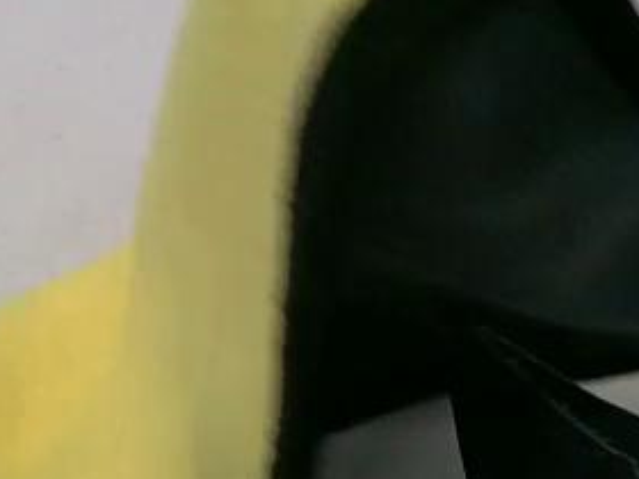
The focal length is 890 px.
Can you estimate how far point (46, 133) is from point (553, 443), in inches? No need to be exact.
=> 13 inches
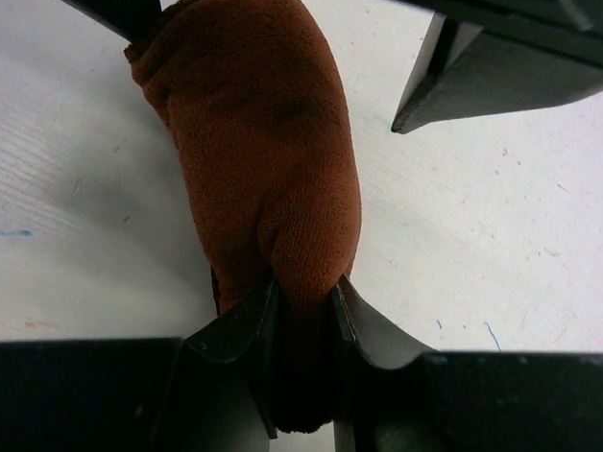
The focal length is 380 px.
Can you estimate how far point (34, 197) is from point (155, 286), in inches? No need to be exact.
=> 2 inches
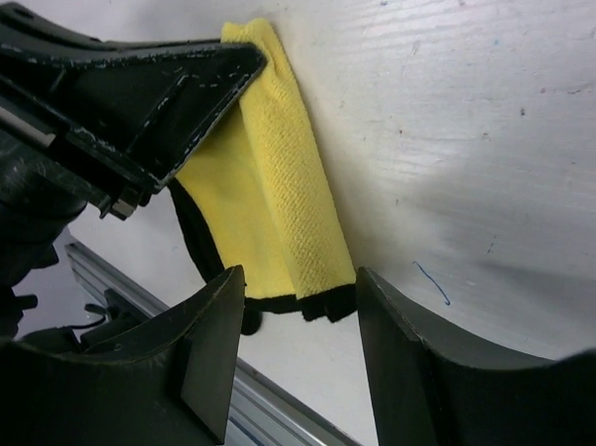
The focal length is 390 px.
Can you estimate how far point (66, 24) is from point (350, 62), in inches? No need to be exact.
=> 14 inches
